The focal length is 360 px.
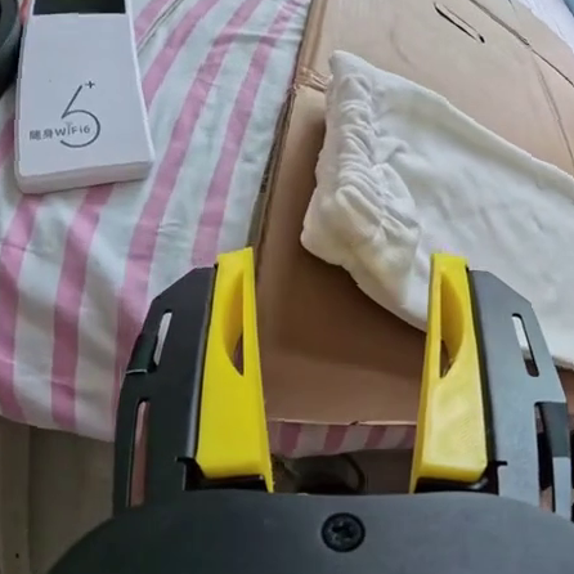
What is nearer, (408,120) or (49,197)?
(49,197)

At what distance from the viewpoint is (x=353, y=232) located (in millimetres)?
241

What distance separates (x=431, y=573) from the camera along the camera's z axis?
0.139ft

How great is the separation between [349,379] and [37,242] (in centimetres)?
24.1

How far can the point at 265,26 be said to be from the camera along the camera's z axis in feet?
1.125

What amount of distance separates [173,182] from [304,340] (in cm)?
15.5

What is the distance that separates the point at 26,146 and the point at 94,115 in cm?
5.5

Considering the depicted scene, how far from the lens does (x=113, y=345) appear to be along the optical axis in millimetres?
225

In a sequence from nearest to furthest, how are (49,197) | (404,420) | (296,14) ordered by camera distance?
(49,197)
(404,420)
(296,14)

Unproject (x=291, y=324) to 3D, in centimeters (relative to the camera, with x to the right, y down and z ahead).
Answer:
(0.3, 2.8, 26.5)

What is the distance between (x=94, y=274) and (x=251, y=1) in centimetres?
35.9

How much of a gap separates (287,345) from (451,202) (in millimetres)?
216

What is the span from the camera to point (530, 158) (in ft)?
1.326

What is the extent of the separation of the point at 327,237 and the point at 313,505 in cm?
21.5

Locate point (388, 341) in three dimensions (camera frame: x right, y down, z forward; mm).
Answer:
(83, 46, 291)

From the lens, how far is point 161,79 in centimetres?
28.5

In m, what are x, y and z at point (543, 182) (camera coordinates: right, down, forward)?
(0.369, -0.147, 0.424)

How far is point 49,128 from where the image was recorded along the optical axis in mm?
213

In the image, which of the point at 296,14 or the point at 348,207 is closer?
the point at 348,207

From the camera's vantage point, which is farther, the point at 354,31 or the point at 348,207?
the point at 354,31

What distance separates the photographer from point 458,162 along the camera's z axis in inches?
13.54

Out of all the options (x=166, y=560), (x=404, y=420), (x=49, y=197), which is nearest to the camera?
(x=166, y=560)

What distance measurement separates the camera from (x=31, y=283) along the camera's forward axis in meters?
0.203
